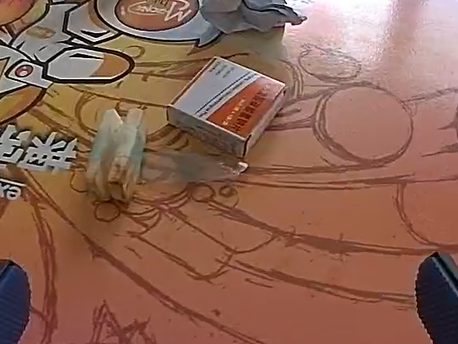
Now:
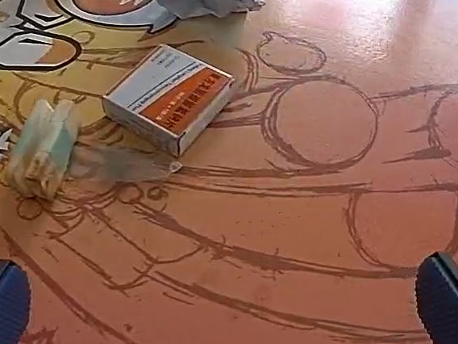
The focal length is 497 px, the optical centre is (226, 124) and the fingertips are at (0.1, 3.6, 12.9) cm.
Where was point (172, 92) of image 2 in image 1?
[234, 100]
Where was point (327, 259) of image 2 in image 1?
[385, 241]
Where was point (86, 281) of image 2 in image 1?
[172, 274]
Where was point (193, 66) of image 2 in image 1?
[248, 76]
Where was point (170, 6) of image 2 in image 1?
[214, 21]
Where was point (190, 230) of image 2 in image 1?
[262, 222]
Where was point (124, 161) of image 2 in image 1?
[195, 163]
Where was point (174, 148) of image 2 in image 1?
[240, 151]
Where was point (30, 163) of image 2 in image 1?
[110, 168]
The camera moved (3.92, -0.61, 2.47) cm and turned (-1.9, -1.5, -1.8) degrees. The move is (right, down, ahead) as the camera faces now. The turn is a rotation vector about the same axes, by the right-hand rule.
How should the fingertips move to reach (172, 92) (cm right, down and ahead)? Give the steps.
Match in image 1: (234, 100)
Lens distortion: small
With the camera's turn undone = (234, 100) rotated by (1.9, 1.5, 1.8) degrees = (248, 84)
Parallax in x = 248 − 172 = 76 px
Pixels from centre = 248 − 226 = 22 px
Depth = (focal length × move right − pixels from centre × move ahead) / parallax = (497 × 3.92 − 22 × 2.47) / 76 = (1948.24 − 54.34) / 76 = 1893.9 / 76 = 24.9 cm
Right of the camera = (x − centre x) × depth / focal length = (172 − 226) × 24.9 / 497 = -2.7 cm
Down from the camera = (y − centre y) × depth / focal length = (92 − 124) × 24.9 / 497 = -1.6 cm
Offset = (right, down, depth) − fingertips = (-2.7, -1.6, 24.9) − (0.1, 3.6, 12.9) = (-2.8, -5.2, 12.0) cm
Between the fingers? no
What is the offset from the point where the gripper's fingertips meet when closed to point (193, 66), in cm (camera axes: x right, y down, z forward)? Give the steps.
Match in image 1: (248, 76)
Lens distortion: small
With the camera's turn undone = (248, 76) rotated by (1.9, 1.5, 1.8) degrees = (263, 60)
Parallax in x = 263 − 193 = 70 px
Pixels from centre = 263 − 226 = 37 px
Depth = (focal length × move right − pixels from centre × move ahead) / parallax = (497 × 3.92 − 37 × 2.47) / 70 = (1948.24 − 91.39) / 70 = 1856.85 / 70 = 26.5 cm
Right of the camera = (x − centre x) × depth / focal length = (193 − 226) × 26.5 / 497 = -1.8 cm
Down from the camera = (y − centre y) × depth / focal length = (66 − 124) × 26.5 / 497 = -3.1 cm
Offset = (right, down, depth) − fingertips = (-1.8, -3.1, 26.5) − (0.1, 3.6, 12.9) = (-1.9, -6.7, 13.6) cm
Between the fingers? no
